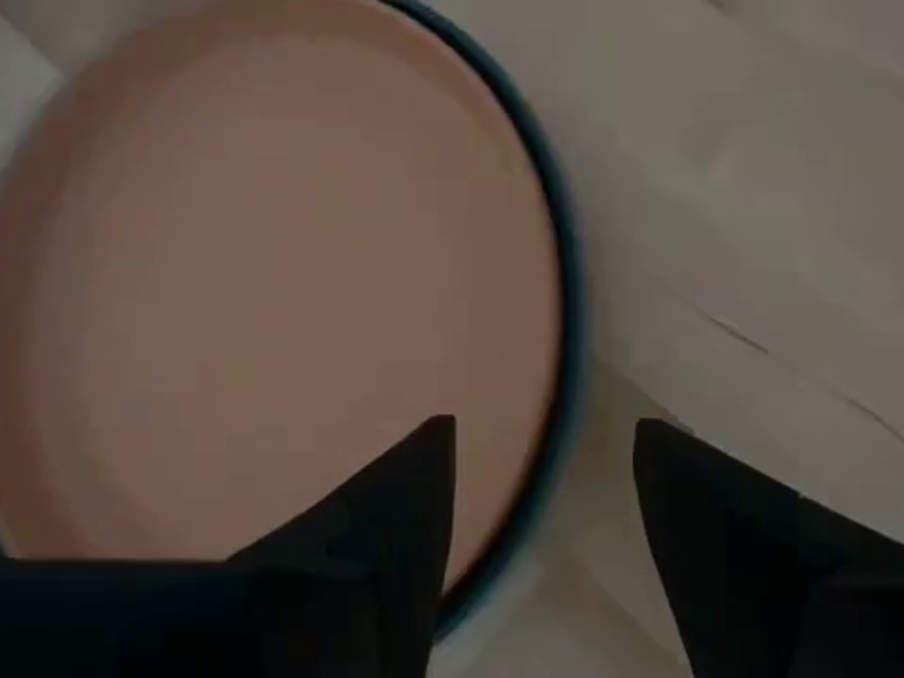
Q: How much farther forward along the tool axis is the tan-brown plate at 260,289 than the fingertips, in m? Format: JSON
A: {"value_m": 0.084}
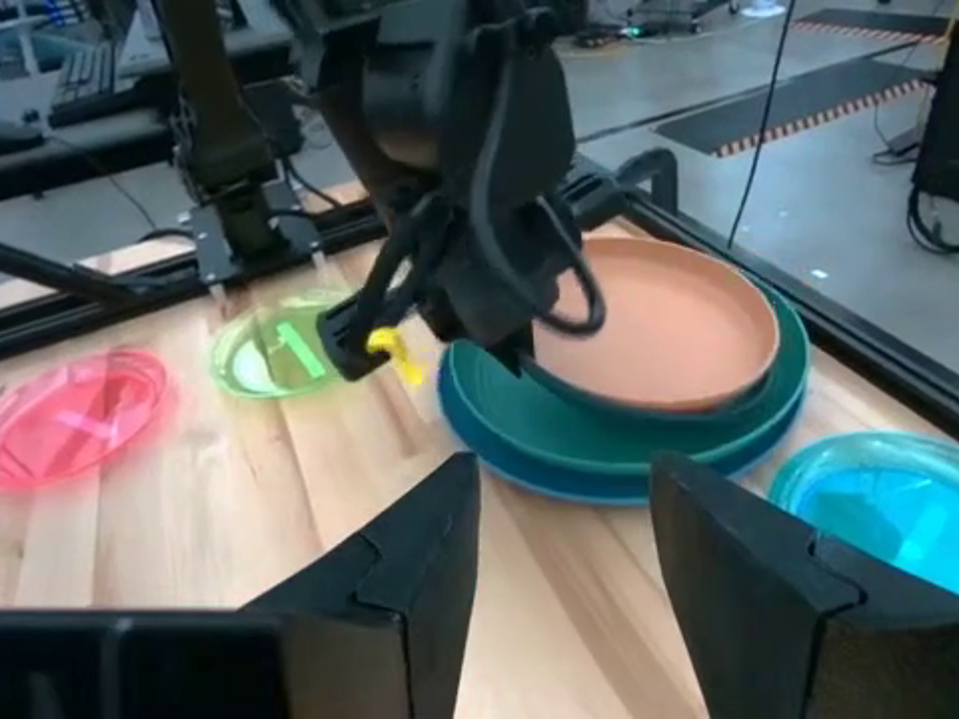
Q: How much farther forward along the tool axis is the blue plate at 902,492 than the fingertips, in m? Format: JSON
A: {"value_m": 0.237}
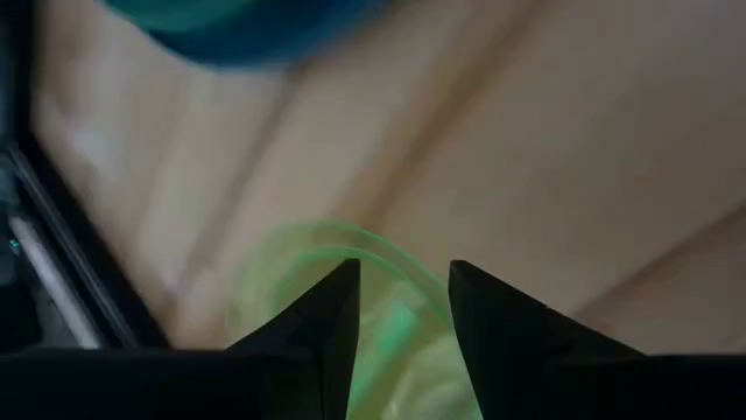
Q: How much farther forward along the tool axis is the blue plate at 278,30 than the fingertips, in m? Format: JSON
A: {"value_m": 0.068}
